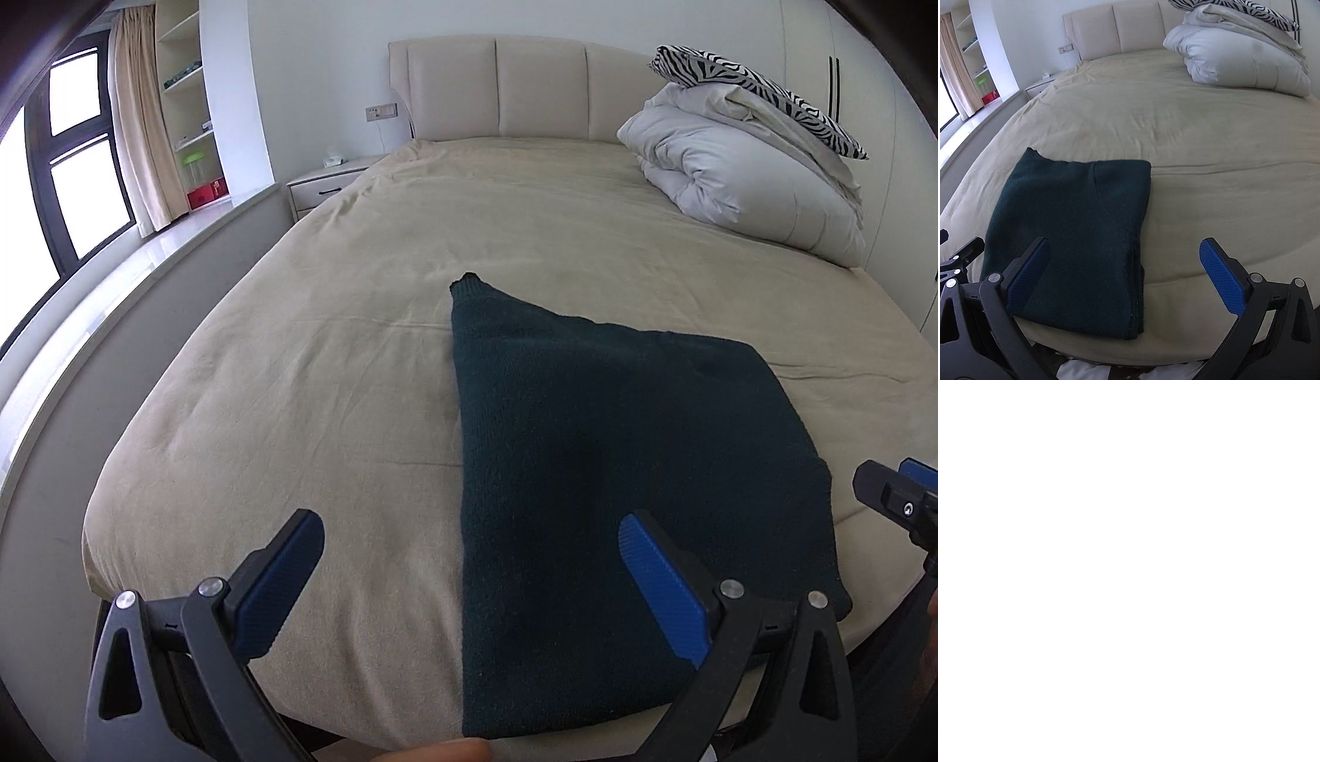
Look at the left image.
In the real scene, the beige sheet @ 329,376 and the bed @ 352,352 are separated by 3 centimetres, point to point.
When the beige sheet @ 329,376 and point 224,190 are compared by distance to the camera, the closer is the beige sheet @ 329,376.
Point 432,172 and point 224,190 sit about 156 centimetres from each other.
